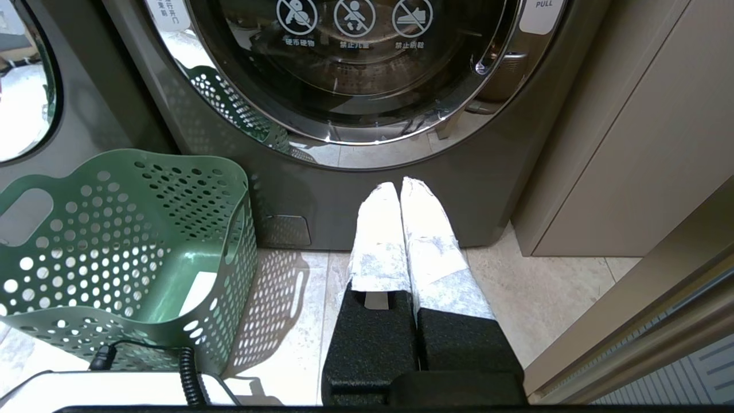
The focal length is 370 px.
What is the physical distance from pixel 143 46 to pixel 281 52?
0.197m

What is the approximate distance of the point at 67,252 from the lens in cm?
62.8

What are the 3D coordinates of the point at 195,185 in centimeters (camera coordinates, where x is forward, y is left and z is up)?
(72.8, 33.8, 3.6)

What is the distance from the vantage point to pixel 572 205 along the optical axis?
0.735 metres

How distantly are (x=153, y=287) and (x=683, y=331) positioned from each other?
88.9cm

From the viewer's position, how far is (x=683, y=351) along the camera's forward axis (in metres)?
0.248

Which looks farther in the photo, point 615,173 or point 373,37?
point 615,173

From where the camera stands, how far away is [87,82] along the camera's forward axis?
581 mm

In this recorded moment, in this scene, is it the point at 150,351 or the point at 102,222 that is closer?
the point at 150,351

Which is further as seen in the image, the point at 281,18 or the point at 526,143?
the point at 526,143

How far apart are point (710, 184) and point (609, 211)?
16.3cm

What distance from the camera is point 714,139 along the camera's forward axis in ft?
1.913

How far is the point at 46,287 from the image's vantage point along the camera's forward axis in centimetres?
58.3

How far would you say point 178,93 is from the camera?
57.1 centimetres

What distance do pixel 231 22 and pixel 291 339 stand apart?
585 millimetres

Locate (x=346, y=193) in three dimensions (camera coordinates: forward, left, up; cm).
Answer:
(73.0, 4.3, 2.1)

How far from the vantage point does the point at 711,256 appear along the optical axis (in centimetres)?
27.5
